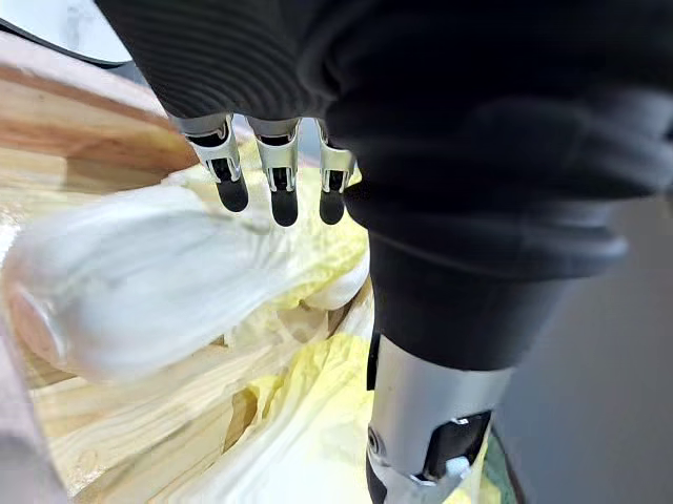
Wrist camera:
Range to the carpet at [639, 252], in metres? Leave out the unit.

not found

